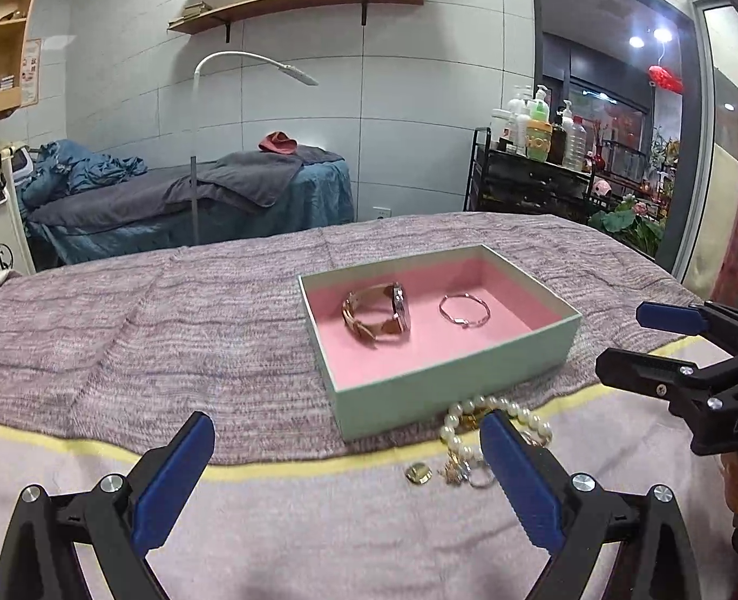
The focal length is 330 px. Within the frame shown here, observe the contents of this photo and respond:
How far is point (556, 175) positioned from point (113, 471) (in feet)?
3.611

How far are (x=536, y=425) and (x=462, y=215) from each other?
0.441 meters

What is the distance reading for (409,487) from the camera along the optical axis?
16.9cm

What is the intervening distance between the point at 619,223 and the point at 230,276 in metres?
2.429

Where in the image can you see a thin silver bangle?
(465, 309)

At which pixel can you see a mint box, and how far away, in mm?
[460, 379], 203 mm

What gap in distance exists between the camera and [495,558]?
123 mm

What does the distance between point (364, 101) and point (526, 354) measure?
1386mm

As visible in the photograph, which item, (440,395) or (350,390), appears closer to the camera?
(350,390)

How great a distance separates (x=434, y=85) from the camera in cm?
116.9

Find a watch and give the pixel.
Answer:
[379, 315]

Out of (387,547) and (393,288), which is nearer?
(387,547)

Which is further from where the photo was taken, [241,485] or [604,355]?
[241,485]

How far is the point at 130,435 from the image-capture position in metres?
0.174

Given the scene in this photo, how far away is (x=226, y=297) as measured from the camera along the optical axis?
0.346m

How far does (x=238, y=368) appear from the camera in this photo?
25.7cm

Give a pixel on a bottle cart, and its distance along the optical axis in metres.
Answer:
[535, 180], 0.840 metres

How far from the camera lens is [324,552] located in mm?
130

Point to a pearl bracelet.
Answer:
(460,420)

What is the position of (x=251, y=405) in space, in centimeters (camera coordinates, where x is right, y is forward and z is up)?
(-8.5, 22.3, -7.7)

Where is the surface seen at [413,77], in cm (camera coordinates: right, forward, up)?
(20.5, 116.9, 94.1)

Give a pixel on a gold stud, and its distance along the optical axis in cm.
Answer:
(418, 474), 17.5 cm

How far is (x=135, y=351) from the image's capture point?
0.251 m
